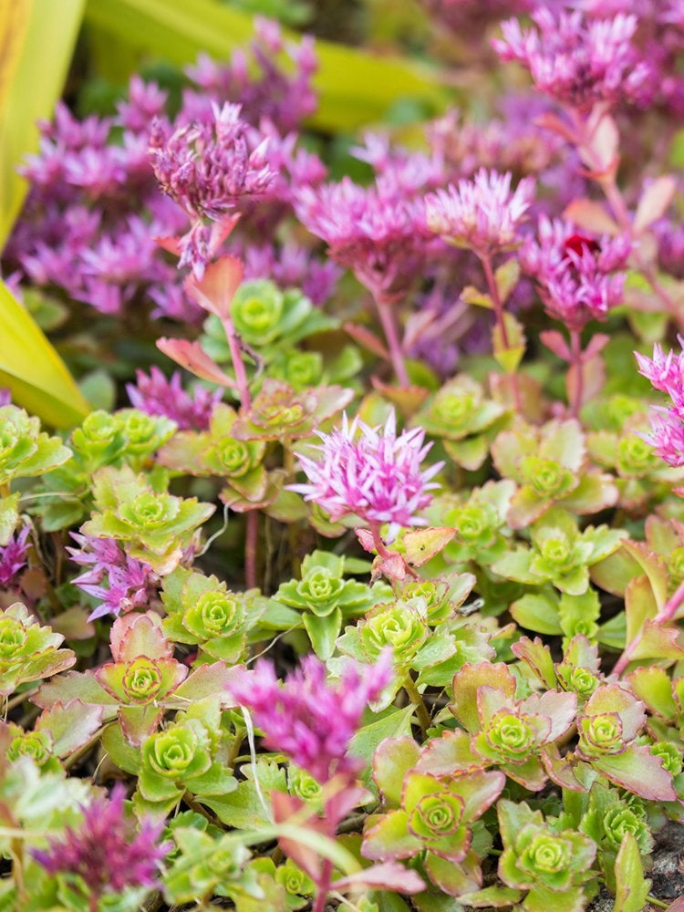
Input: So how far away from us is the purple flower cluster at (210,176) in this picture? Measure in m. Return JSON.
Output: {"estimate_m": 0.347}
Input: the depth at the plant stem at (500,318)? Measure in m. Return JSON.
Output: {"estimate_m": 0.394}
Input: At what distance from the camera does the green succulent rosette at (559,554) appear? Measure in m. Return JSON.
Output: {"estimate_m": 0.359}
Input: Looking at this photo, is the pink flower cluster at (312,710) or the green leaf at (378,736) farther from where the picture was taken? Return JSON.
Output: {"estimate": "green leaf"}
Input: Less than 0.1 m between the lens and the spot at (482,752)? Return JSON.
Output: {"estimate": false}
